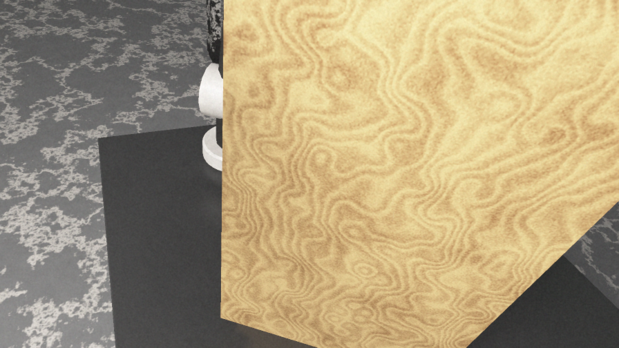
the surface at (606,218) distance to camera	182.4 cm
the surface at (339,340) depth from viewpoint	48.7 cm
viewer distance to the surface at (106,25)	243.8 cm
line length the surface at (106,25) to the surface at (541,168)	279.3 cm
the surface at (324,7)/the surface at (93,161) closer to camera	The surface at (324,7)
the surface at (419,306)/the surface at (541,168) closer to camera	The surface at (541,168)
true distance the surface at (93,161) to the surface at (606,218)	234.7 cm
